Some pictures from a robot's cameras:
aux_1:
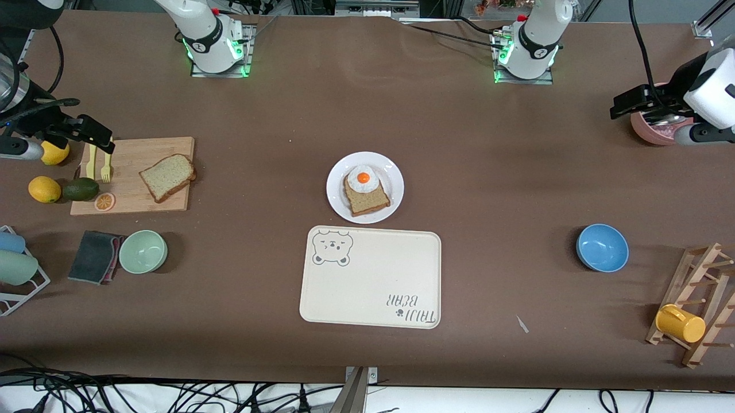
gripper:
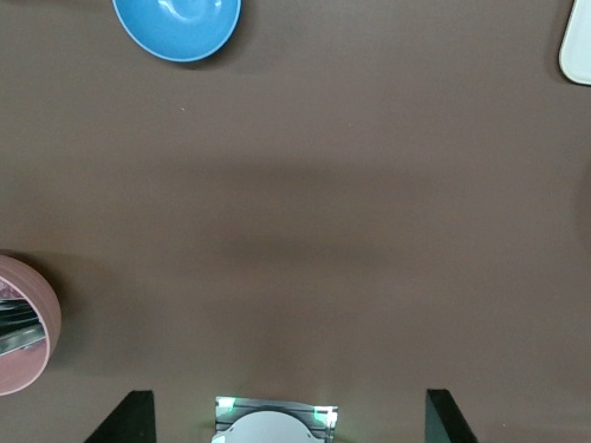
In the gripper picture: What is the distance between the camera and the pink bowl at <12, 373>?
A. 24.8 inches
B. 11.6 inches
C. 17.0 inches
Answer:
A. 24.8 inches
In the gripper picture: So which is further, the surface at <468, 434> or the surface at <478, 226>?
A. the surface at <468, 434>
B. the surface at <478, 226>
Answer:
B. the surface at <478, 226>
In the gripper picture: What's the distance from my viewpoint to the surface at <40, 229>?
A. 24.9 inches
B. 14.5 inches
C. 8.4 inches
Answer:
A. 24.9 inches
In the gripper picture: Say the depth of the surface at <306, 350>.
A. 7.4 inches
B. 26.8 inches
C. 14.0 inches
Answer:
B. 26.8 inches
